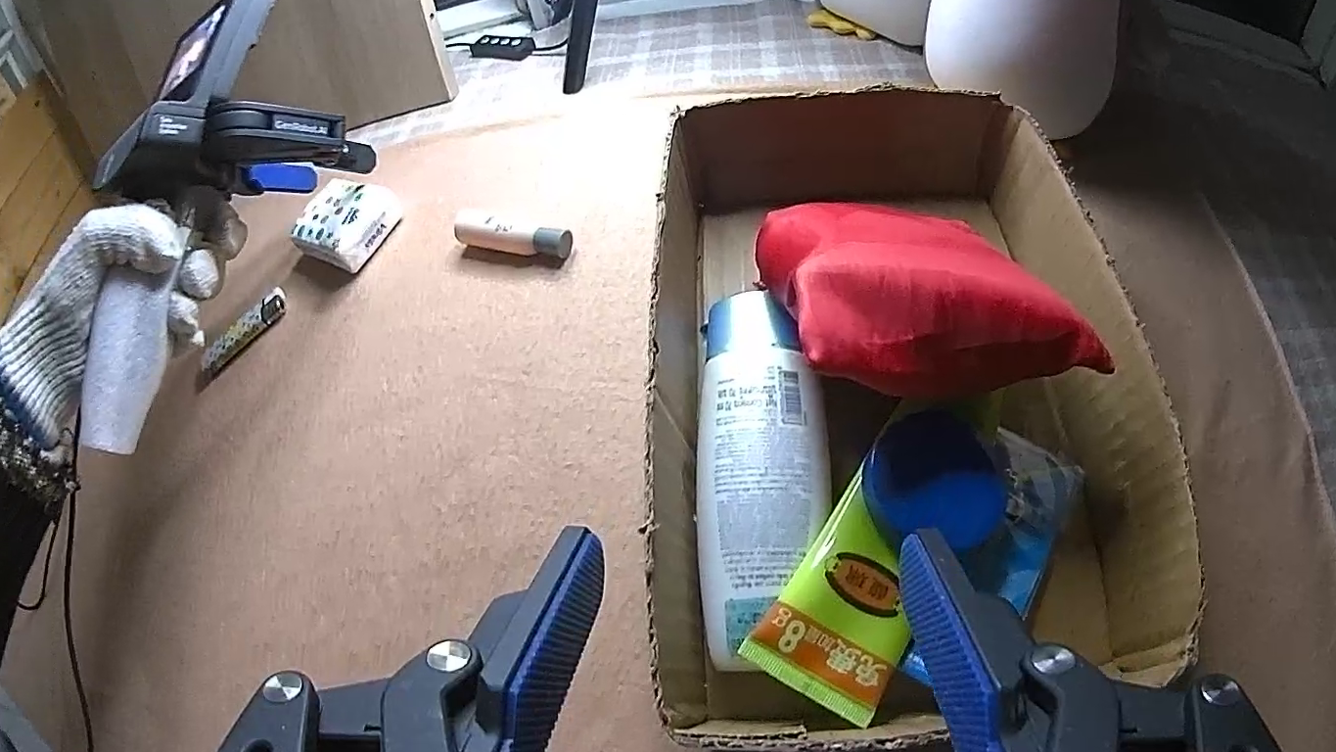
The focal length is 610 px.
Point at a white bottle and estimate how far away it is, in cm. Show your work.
Position in the image: (761, 458)
Edges: (696, 480), (830, 480)
Size in the image = 830 − 696 = 134 px
True size ≈ 4.6 cm
Distance = focal length × true size ÷ size in the image = 610 × 4.6 ÷ 134 = 20.9 cm
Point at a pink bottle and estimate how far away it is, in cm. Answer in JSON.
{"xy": [512, 233], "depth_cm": 29.7}
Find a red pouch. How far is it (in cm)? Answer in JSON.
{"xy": [917, 307], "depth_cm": 17.1}
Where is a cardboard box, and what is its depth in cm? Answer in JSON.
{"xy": [1151, 447], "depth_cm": 17.8}
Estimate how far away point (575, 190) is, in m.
0.33
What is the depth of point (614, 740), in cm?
19.1
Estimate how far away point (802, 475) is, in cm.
20.4
